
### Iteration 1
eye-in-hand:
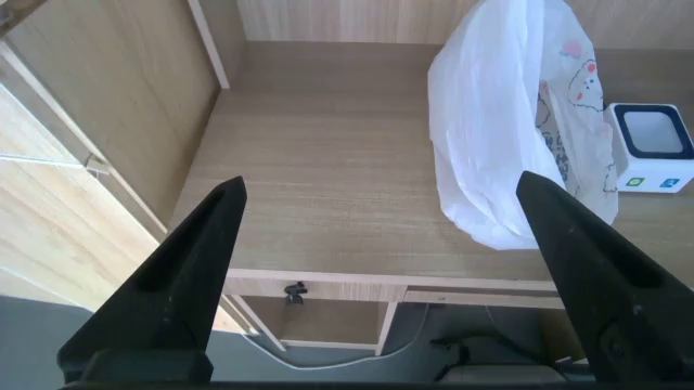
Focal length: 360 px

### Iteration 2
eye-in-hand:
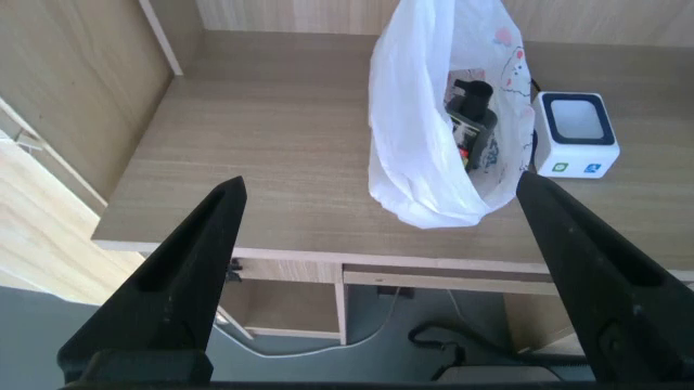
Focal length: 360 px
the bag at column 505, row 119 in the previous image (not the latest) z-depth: 353 millimetres
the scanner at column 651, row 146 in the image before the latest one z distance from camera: 446 millimetres
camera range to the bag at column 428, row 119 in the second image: 356 millimetres
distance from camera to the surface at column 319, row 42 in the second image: 661 millimetres
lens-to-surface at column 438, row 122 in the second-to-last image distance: 454 millimetres
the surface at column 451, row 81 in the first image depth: 431 millimetres
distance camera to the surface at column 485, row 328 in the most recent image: 1034 millimetres
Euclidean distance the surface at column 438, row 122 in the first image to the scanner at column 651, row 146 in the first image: 269 millimetres
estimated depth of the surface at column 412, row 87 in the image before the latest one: 591 millimetres
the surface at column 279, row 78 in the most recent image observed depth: 602 millimetres
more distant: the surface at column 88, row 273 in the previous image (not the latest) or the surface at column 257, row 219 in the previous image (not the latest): the surface at column 88, row 273 in the previous image (not the latest)
